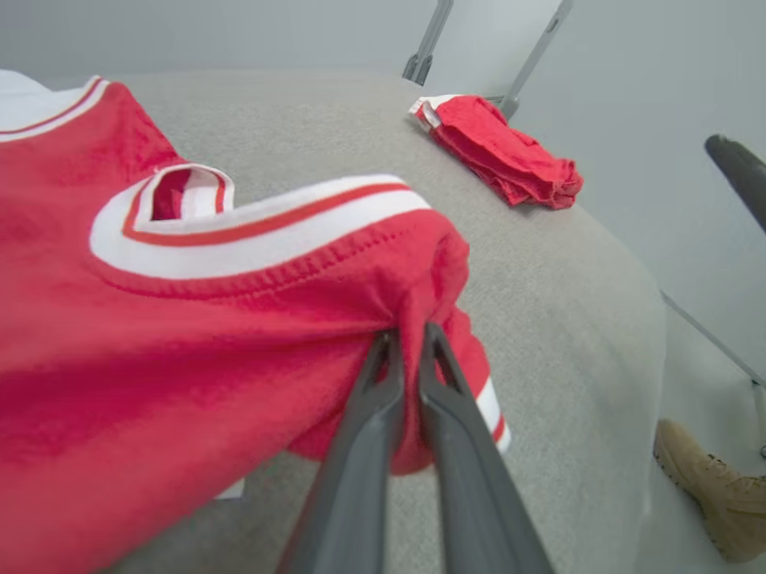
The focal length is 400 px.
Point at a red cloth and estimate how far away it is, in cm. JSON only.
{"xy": [531, 177], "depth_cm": 36.8}
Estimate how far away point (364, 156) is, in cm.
32.1
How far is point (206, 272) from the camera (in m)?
0.118
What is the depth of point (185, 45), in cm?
57.4
